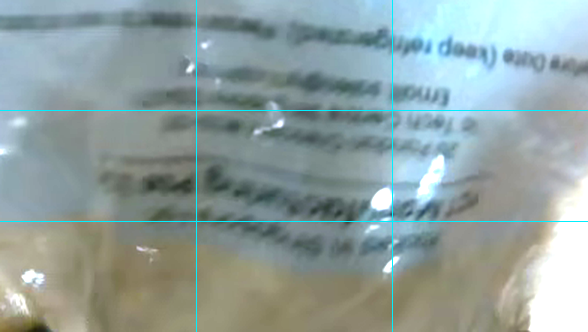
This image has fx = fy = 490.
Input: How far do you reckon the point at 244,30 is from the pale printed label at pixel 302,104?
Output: I get 16 millimeters.
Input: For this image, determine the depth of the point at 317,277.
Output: 92 millimeters from the camera.
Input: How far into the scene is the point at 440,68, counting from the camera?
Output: The camera is 83 millimeters from the point at 440,68.
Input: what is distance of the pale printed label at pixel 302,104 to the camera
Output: 84 millimeters or so.
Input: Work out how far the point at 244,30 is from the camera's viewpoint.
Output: The point at 244,30 sits about 81 millimeters away.
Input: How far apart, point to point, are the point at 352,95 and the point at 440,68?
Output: 16 millimeters or so.
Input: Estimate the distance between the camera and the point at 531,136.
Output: Its depth is about 88 millimeters.
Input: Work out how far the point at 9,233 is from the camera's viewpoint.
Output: The point at 9,233 sits about 89 millimeters away.
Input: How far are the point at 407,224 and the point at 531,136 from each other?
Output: My estimate is 27 millimeters.
